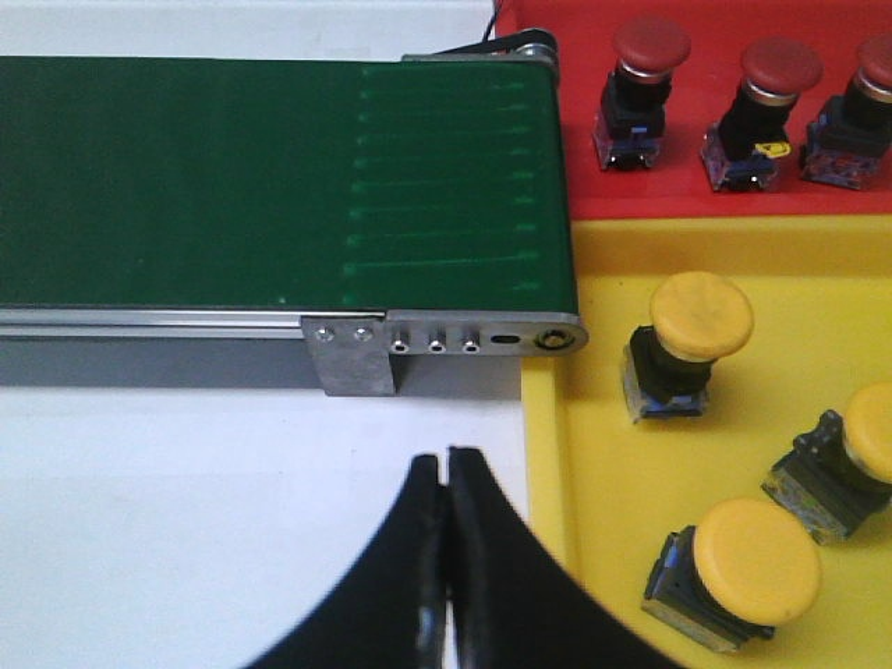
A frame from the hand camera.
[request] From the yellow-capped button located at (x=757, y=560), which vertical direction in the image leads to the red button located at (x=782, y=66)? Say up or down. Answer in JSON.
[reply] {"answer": "up"}
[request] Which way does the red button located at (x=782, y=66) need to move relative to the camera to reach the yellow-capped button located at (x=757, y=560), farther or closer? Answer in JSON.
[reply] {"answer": "closer"}
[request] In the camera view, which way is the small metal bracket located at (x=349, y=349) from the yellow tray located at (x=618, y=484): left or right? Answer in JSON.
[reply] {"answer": "left"}
